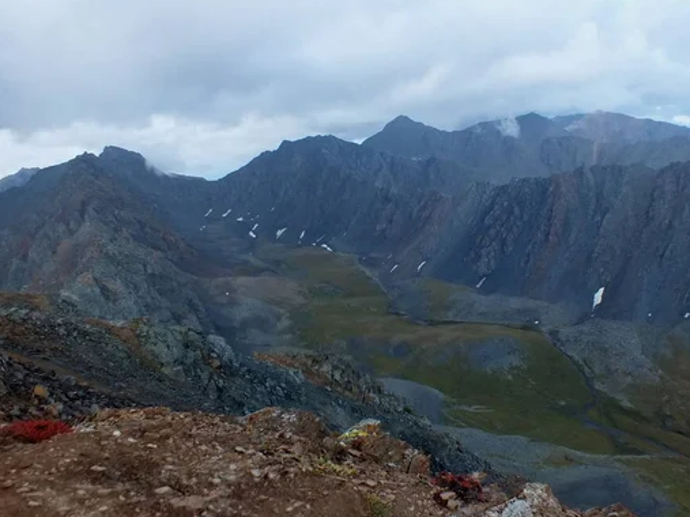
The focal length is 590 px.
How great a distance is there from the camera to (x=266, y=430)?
22665mm

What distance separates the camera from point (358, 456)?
824 inches

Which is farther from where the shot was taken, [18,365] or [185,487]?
[18,365]

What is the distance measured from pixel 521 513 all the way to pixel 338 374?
54.7 m

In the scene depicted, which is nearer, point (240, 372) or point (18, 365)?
point (18, 365)

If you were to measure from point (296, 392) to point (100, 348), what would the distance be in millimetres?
21808

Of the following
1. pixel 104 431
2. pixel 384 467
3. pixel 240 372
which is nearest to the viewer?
pixel 104 431

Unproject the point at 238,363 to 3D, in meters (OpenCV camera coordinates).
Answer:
(-9.83, 9.85, 54.43)

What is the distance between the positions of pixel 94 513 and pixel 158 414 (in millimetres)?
9316

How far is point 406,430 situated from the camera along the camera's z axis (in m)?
60.6

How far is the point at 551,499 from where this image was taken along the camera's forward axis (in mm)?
20609

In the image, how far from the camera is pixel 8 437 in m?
16.8

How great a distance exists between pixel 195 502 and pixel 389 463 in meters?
10.1

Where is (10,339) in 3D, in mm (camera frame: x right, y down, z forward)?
(-19572, 4783, 34748)

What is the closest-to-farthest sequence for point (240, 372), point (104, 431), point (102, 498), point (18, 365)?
point (102, 498) < point (104, 431) < point (18, 365) < point (240, 372)

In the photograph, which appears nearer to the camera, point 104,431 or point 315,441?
point 104,431

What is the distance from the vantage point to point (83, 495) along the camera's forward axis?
46.0ft

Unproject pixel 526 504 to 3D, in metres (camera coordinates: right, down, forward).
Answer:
(6.02, 8.18, 19.07)

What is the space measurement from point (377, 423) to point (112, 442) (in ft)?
57.5

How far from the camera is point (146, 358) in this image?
45.3m

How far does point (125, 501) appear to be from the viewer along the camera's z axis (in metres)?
14.1

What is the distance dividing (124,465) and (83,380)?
728 inches

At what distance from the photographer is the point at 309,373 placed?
70.0 meters
